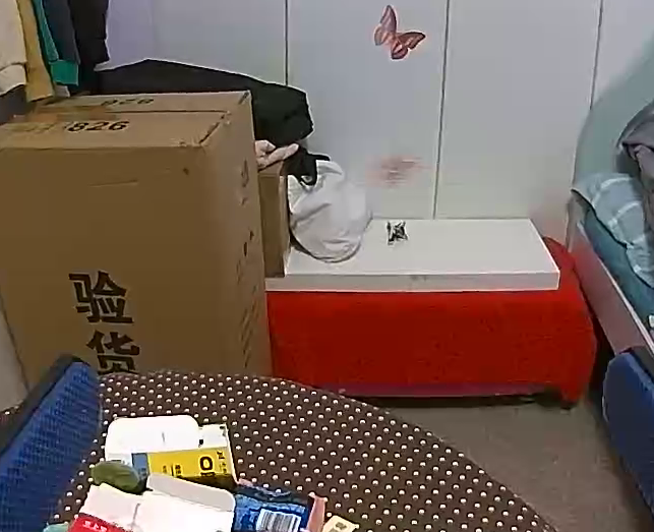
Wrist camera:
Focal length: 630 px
Looking at this photo, what's the depth of point column 120, row 369?
1099 mm.
Looking at this photo, what's the depth of point column 363, row 388?
1511 mm.
Looking at this photo, what's the depth of point column 96, row 355?
1087 mm.
Looking at this photo, what's the depth of point column 124, row 330?
1054 mm.
